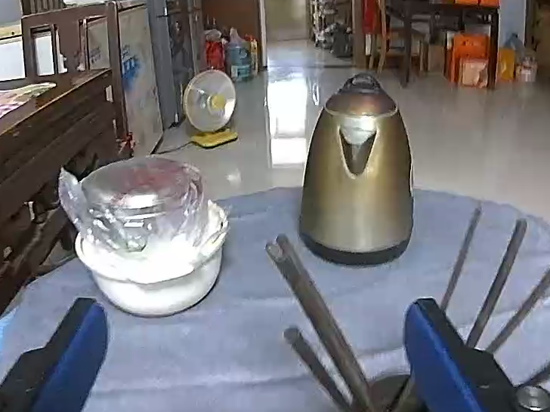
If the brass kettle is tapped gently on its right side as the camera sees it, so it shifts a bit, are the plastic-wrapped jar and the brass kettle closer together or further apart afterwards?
Closer together

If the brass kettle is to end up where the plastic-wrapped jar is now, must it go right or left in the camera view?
Left

